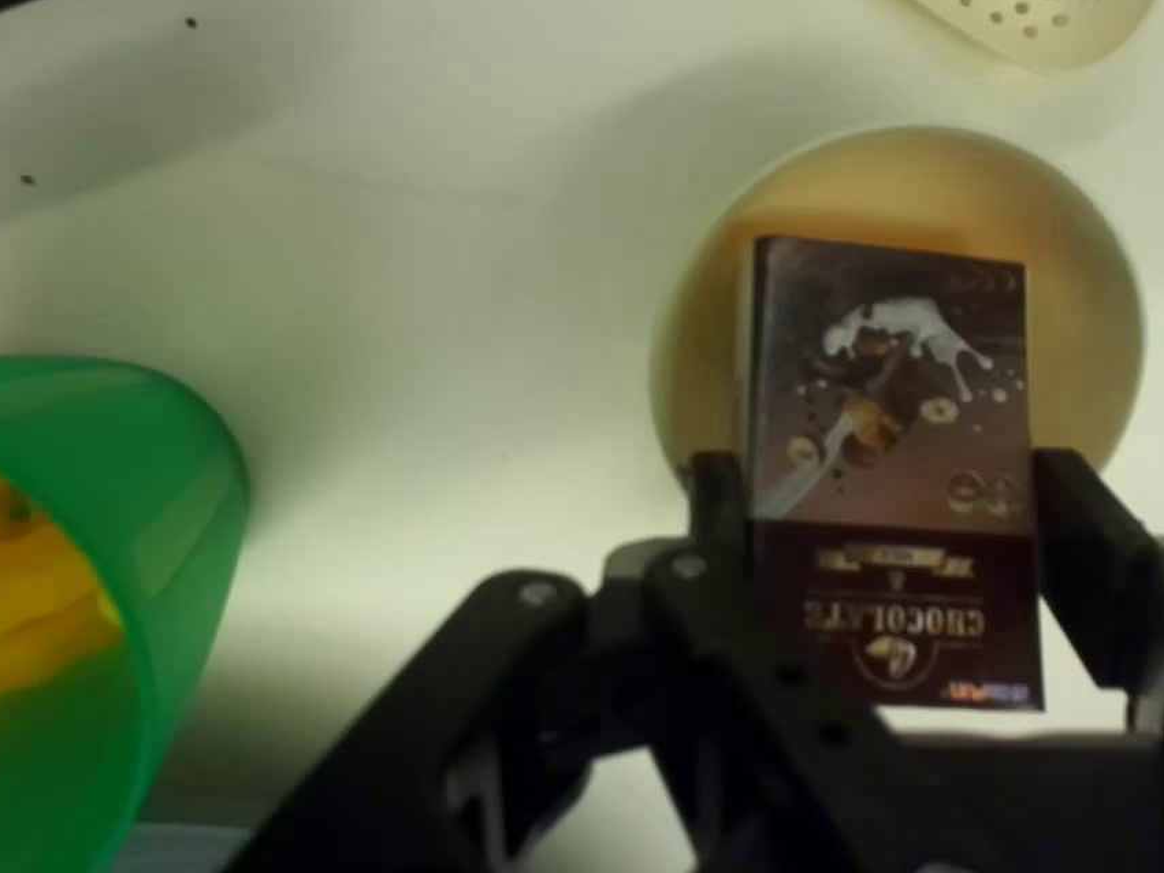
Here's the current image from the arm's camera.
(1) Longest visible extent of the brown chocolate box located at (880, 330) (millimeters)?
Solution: 67 millimeters.
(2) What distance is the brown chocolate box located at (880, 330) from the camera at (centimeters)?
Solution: 15.1 centimeters.
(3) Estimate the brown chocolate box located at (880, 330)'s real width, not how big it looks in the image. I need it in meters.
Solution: 0.043 meters.
